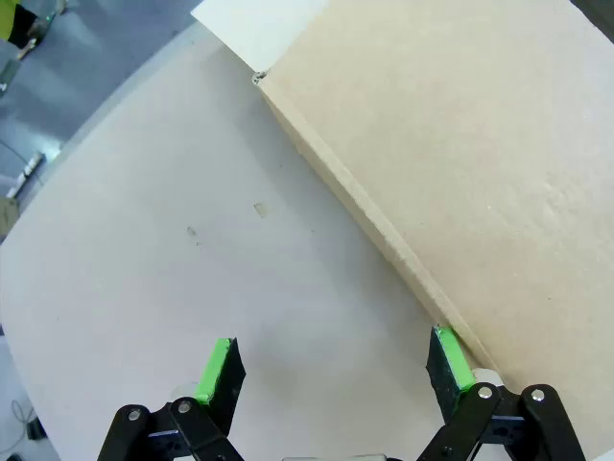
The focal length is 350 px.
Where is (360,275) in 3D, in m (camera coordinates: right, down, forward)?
(0.037, 0.027, 0.239)

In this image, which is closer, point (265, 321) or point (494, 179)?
point (494, 179)

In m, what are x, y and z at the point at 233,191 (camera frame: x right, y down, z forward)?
(-0.057, -0.034, 0.265)

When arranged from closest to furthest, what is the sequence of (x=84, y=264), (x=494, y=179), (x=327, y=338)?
1. (x=494, y=179)
2. (x=327, y=338)
3. (x=84, y=264)

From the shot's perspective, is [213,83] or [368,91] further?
[213,83]

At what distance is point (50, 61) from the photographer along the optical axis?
4.861ft

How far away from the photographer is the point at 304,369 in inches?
9.36

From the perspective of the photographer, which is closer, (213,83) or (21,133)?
(213,83)

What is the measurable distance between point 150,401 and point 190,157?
0.704 feet

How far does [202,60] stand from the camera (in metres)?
0.29

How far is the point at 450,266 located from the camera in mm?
128

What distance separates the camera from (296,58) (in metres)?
0.15

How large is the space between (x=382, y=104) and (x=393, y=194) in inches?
1.49

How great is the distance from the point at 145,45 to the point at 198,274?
1622mm

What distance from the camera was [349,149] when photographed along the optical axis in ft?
0.47

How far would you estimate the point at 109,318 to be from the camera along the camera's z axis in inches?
10.81

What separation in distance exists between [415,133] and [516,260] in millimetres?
64

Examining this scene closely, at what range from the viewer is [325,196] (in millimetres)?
251

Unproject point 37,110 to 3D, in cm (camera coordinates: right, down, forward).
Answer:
(-156.4, -72.5, 149.6)

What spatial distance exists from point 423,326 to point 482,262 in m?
0.12

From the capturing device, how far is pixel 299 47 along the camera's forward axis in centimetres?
14.9

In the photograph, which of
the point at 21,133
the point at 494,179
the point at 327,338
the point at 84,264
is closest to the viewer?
the point at 494,179

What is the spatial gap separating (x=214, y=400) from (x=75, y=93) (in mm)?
1969
